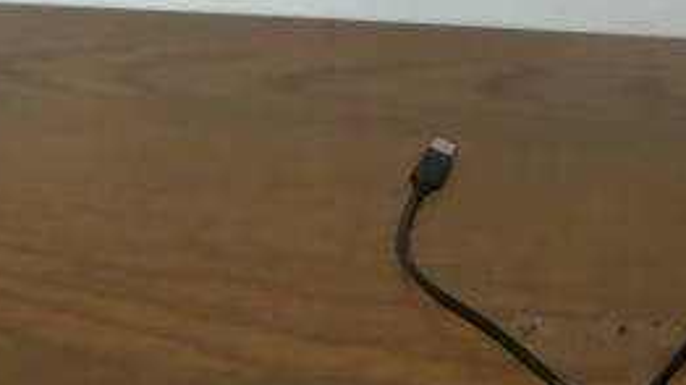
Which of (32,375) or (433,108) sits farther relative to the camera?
(433,108)

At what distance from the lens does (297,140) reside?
47.3cm

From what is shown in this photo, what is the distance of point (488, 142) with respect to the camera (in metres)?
0.470

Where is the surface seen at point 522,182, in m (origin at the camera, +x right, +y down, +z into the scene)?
(0.092, -0.006, 0.439)

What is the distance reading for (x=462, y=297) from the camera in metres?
0.370

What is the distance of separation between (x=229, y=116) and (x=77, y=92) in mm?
104

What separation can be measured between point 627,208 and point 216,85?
0.836ft

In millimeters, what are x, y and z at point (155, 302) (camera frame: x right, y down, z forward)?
(-80, 47, 366)

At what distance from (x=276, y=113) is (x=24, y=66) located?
0.184 meters

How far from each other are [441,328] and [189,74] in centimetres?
26.9

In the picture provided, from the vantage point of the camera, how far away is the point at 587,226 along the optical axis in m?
0.410

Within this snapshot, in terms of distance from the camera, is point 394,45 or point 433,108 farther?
point 394,45

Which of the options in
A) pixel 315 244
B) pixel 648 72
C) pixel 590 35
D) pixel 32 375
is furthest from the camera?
pixel 590 35

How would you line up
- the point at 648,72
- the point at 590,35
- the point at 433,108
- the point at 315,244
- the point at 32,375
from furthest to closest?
1. the point at 590,35
2. the point at 648,72
3. the point at 433,108
4. the point at 315,244
5. the point at 32,375

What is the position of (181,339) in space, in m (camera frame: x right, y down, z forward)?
(-0.066, 0.059, 0.348)

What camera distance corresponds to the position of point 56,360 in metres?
0.338

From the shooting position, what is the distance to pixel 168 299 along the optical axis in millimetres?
368

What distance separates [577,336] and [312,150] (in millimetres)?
180

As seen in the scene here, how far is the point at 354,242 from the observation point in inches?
15.77

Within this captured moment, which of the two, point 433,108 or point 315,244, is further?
point 433,108

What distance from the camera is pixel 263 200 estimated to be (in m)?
0.426

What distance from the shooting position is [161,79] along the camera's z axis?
536 mm

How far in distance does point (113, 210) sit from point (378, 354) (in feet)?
0.524
